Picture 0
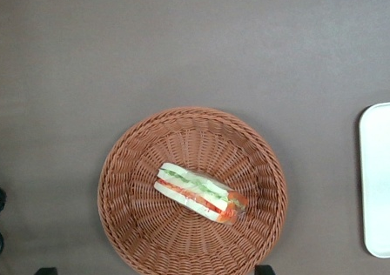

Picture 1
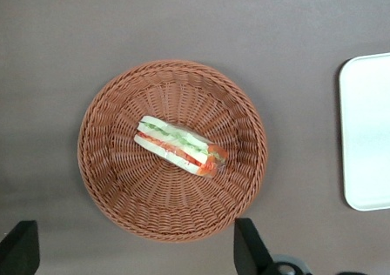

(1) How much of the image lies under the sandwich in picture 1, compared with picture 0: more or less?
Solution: more
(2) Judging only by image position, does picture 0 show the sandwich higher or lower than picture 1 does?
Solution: lower
